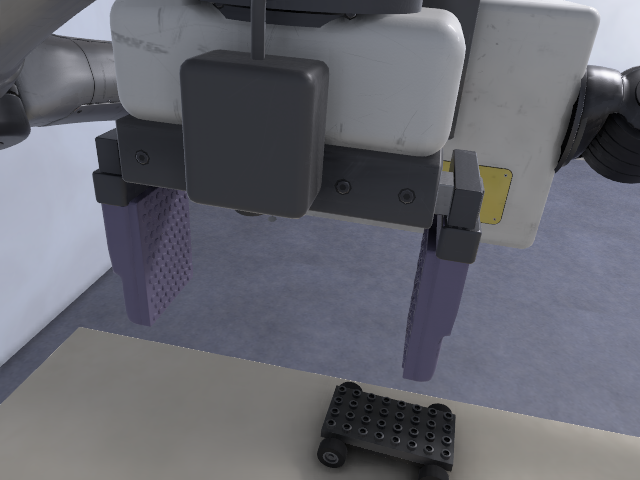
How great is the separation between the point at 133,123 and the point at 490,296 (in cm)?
217.6

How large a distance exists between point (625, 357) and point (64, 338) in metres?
1.997

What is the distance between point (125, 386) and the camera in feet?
1.890

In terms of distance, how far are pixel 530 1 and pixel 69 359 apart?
2.110 ft

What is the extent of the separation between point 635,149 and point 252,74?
55.1cm

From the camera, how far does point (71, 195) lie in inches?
72.24

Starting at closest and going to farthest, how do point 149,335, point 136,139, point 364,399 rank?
point 136,139
point 364,399
point 149,335

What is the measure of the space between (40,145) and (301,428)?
149.6 centimetres

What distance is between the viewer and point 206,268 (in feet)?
7.244

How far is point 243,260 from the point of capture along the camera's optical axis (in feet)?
7.502

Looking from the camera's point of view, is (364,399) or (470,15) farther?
(364,399)

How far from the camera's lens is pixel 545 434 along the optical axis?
0.556 meters

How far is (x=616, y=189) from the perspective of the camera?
3.400m

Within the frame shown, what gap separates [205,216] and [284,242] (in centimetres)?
48.0

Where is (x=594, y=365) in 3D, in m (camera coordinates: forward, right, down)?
(1.817, 0.974, 0.446)

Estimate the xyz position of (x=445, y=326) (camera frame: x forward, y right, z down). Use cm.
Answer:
(16.4, 4.0, 2.8)

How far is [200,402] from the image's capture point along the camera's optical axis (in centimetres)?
56.3

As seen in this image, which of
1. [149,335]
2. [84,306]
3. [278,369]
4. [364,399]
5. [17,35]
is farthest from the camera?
[84,306]

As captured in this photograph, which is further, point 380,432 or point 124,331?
point 124,331

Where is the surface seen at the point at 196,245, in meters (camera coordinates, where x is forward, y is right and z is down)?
(2.376, -0.573, 0.026)

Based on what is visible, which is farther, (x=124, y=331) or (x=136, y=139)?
(x=124, y=331)

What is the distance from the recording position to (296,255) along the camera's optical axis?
2357mm

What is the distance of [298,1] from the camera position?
0.382 feet
